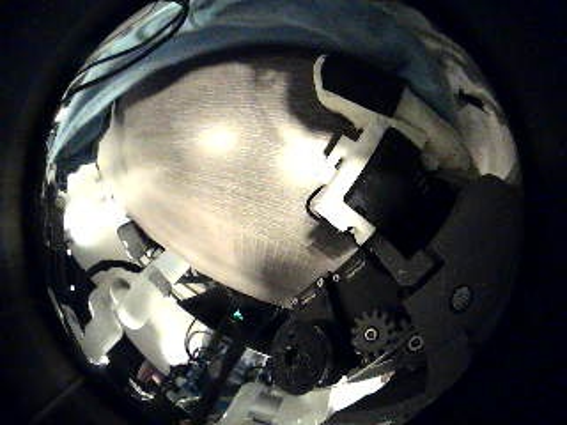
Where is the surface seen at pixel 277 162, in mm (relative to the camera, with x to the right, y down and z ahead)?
(-1, -29, 80)

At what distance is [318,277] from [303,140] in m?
0.121

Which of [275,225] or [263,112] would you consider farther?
[275,225]

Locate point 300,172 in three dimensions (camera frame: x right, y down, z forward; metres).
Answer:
(0.013, -0.022, 0.079)

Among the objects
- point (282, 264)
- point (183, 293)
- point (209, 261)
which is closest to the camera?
point (282, 264)

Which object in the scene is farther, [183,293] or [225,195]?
[183,293]

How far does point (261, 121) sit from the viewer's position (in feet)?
0.232

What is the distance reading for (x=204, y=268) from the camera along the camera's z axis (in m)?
0.201

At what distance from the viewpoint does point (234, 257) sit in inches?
5.85

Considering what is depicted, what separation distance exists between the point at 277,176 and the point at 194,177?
3.20 inches

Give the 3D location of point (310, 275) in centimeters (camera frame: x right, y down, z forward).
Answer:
(3.2, 6.6, 12.3)

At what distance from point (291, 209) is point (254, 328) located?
417mm

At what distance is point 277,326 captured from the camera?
33.2cm

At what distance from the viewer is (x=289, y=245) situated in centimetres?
11.1

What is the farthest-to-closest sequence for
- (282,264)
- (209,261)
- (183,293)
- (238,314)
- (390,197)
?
(183,293) → (238,314) → (209,261) → (282,264) → (390,197)

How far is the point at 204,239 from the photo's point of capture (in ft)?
0.501

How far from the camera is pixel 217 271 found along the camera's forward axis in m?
0.190

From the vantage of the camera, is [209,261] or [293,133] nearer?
[293,133]

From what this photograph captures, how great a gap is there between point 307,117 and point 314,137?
1.1 centimetres

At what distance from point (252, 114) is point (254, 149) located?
0.022 m

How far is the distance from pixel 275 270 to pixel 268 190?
0.292 ft

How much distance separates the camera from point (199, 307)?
34.8cm

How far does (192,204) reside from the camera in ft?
0.420
